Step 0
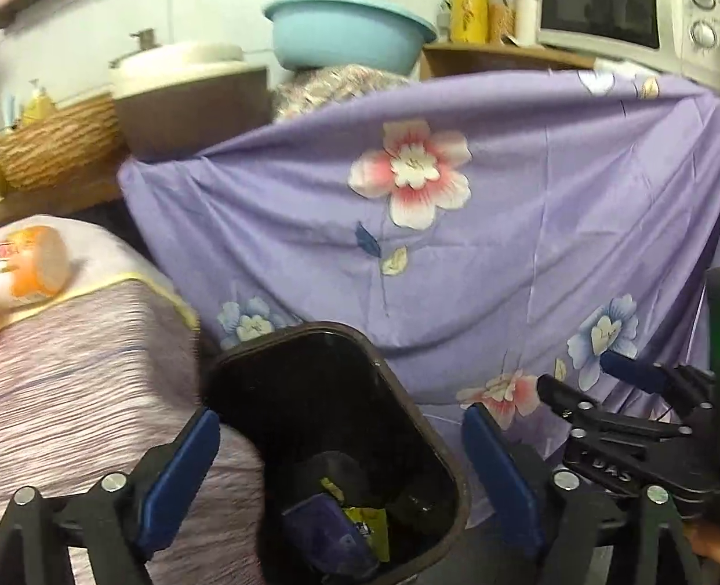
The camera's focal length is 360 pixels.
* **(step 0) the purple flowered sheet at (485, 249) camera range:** 447 mm
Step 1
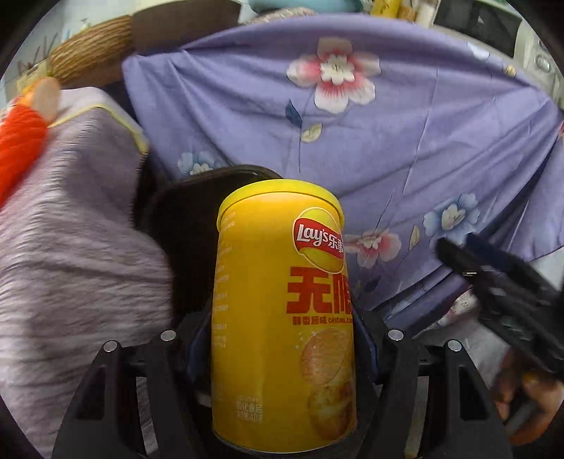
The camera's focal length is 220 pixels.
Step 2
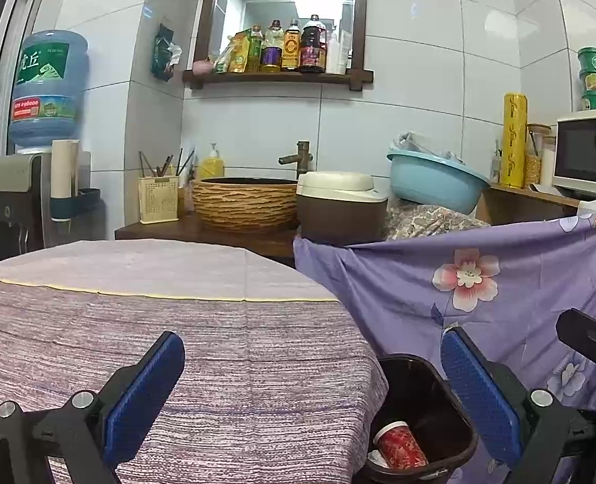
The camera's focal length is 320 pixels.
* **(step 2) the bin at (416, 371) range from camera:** 594 mm
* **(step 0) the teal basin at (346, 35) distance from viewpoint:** 492 mm
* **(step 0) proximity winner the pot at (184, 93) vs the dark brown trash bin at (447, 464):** The dark brown trash bin
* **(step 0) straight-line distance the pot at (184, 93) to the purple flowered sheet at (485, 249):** 464 mm
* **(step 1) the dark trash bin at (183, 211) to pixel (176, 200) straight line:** 29 mm
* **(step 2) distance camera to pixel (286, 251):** 828 mm
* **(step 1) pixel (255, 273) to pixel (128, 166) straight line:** 158 mm
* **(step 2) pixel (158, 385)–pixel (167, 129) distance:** 1249 mm
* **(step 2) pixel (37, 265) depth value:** 506 mm
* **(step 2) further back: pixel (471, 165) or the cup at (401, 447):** Pixel (471, 165)
